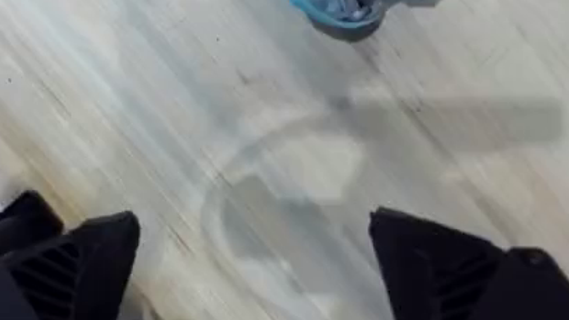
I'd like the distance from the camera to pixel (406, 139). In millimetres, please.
Around 381 millimetres.

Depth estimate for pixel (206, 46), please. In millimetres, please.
Around 386 millimetres.

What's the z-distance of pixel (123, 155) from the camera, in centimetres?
Around 40.6 centimetres.

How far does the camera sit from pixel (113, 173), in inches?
Around 16.1 inches.

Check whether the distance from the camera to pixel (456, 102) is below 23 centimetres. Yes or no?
No.

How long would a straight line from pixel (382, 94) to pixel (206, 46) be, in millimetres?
Around 135 millimetres.

